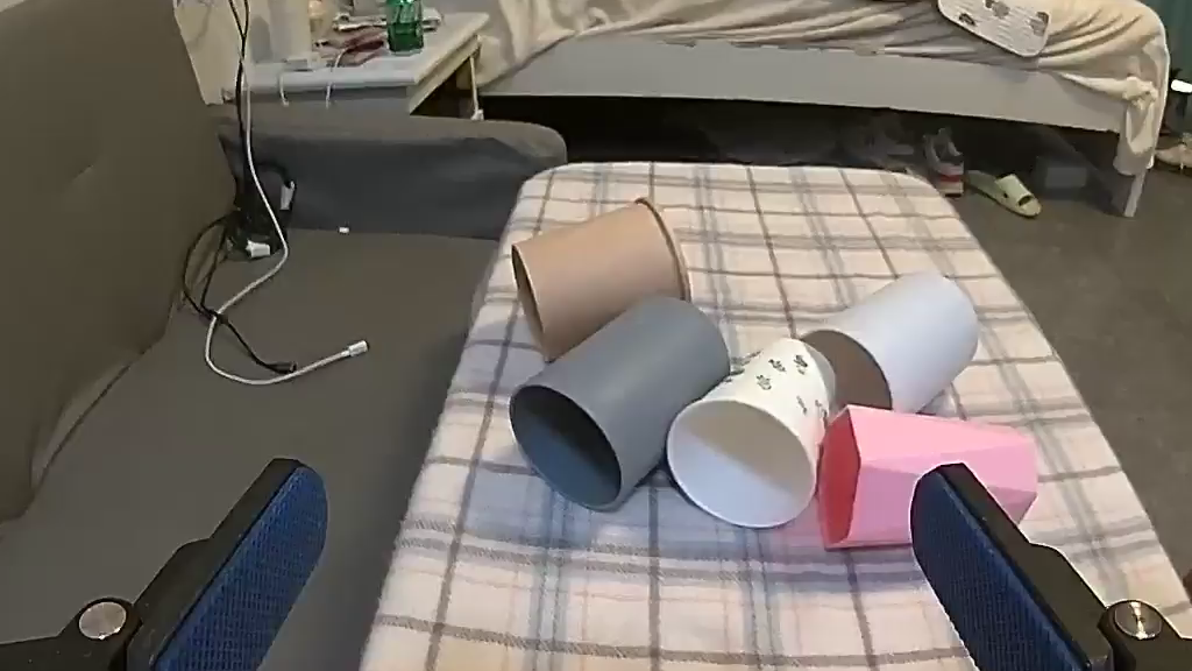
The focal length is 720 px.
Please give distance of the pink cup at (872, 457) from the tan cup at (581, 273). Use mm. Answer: 192
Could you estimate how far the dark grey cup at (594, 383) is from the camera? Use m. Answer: 0.320
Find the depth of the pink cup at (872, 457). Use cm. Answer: 28.2
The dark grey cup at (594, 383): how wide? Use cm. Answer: 6.1
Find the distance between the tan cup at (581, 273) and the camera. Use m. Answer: 0.404
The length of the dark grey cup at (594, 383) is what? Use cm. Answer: 11.8
